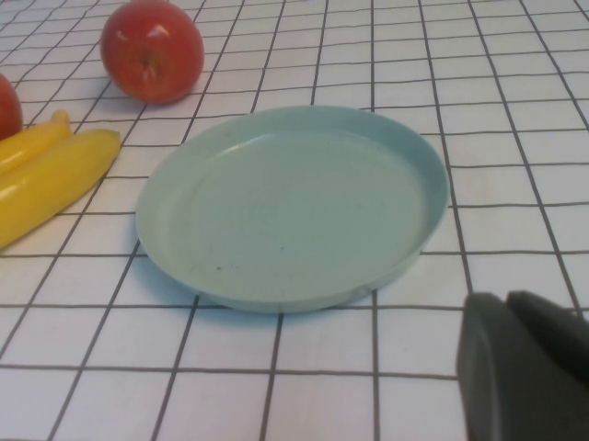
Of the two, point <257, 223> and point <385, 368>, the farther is point <257, 223>.
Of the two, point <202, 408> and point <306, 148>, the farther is point <306, 148>.
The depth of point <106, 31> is 43.5cm.
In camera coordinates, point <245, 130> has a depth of 40.9cm.
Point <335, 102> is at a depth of 45.7cm.
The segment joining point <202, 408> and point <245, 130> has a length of 21.7cm.
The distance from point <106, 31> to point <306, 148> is 18.4cm.
